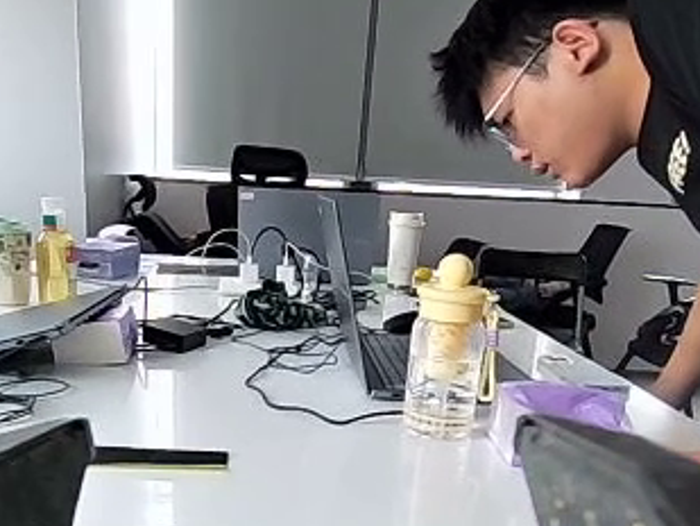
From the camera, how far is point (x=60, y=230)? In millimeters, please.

Depth: 1173 millimeters.

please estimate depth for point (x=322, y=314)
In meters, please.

Around 1.189 meters.

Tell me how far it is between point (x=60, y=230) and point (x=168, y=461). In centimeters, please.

It comes to 70.8 centimeters.

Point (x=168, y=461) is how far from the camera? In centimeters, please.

It's roughly 58.7 centimeters from the lens.

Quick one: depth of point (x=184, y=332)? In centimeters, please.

It's about 98.1 centimeters away.

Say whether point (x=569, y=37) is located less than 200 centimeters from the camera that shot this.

yes

